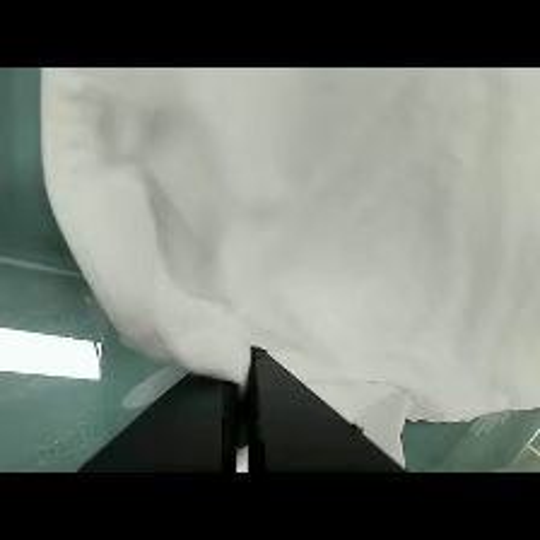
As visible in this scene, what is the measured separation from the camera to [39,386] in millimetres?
168

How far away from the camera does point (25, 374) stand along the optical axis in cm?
16.3

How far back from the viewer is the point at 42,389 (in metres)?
0.17
